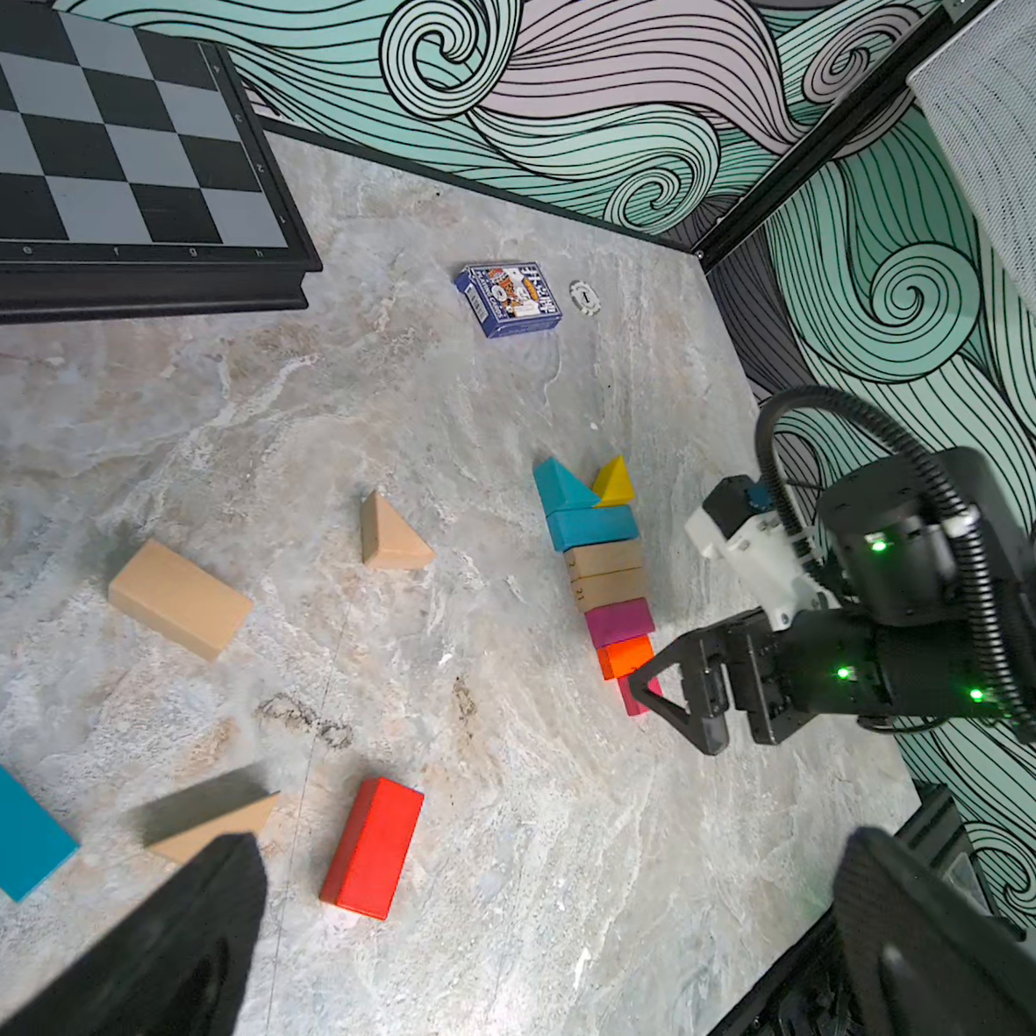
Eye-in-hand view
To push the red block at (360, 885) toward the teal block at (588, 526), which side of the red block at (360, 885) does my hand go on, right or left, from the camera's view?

Left.

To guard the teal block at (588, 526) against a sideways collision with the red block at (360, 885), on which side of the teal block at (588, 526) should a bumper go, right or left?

Left.

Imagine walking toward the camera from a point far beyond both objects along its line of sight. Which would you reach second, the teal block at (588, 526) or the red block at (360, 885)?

The red block.

